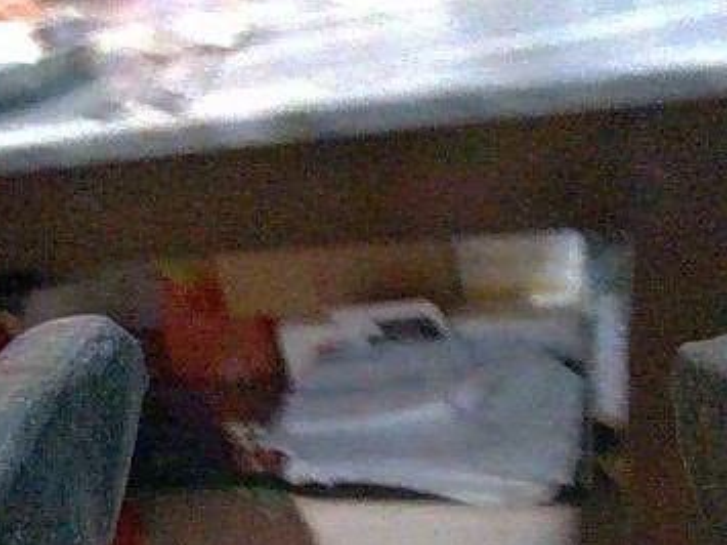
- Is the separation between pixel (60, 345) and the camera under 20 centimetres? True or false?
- true
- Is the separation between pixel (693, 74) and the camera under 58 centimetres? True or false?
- true
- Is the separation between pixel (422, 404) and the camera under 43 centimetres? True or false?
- false
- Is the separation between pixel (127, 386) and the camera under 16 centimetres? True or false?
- true
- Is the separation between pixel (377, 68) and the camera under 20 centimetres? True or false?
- false
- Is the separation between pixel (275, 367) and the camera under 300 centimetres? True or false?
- true
